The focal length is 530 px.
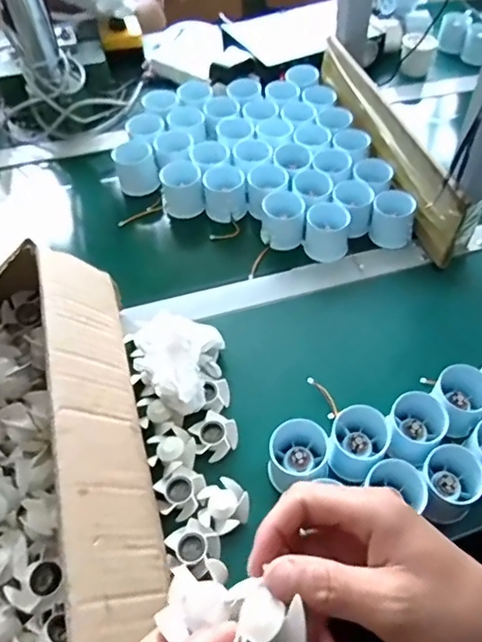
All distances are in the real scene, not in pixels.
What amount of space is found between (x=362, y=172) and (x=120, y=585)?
0.544 meters

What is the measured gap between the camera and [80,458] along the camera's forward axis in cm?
40.1

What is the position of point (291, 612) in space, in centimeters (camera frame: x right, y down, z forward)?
(2.5, 14.0, 25.6)

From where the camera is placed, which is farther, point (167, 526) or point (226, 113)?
point (226, 113)

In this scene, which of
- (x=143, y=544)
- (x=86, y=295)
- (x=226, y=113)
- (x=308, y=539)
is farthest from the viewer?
(x=226, y=113)

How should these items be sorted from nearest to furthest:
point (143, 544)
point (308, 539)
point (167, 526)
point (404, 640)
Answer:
point (404, 640), point (308, 539), point (143, 544), point (167, 526)

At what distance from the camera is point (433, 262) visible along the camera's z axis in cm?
63.3

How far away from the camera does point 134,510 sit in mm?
411

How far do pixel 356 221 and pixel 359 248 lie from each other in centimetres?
4.2

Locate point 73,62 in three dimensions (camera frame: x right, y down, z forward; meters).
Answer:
(-0.250, -0.391, 0.823)

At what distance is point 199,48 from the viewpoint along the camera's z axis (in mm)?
992

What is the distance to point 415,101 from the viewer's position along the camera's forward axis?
3.111ft

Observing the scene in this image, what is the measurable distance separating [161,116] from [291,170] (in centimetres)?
21.5

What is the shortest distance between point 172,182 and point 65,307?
0.284 m

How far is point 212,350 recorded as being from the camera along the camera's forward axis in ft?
1.826

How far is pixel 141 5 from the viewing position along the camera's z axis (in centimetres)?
115.2

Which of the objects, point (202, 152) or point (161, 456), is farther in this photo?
point (202, 152)

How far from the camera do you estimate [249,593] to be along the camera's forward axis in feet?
0.900

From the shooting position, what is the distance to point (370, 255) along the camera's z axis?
654mm

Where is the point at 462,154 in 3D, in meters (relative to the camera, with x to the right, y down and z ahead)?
(0.235, -0.178, 0.535)

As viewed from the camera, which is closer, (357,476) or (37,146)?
(357,476)

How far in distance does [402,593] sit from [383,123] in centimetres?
59.7

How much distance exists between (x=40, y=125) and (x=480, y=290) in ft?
2.180
